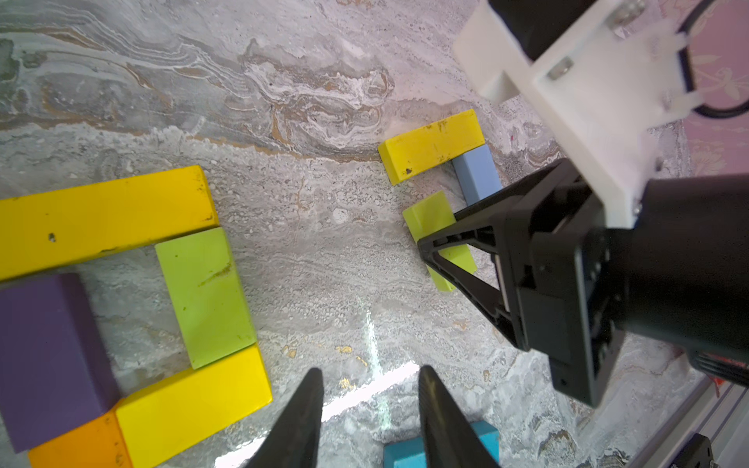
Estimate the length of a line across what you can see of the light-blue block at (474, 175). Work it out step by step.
Real size ≈ 3.2 cm
Edge pixels: (459, 181), (496, 168)
Size in pixels = √((496 − 459)² + (181 − 168)²) = 39 px
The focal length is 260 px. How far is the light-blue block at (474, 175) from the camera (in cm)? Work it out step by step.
Distance from the camera = focal length × real size / size in pixels = 260 × 3.2 / 39 = 21.3 cm
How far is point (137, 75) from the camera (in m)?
0.140
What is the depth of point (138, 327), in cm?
13.2
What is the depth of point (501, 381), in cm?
22.2
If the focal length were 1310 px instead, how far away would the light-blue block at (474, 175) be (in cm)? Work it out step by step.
Distance from the camera = focal length × real size / size in pixels = 1310 × 3.2 / 39 = 107.5 cm
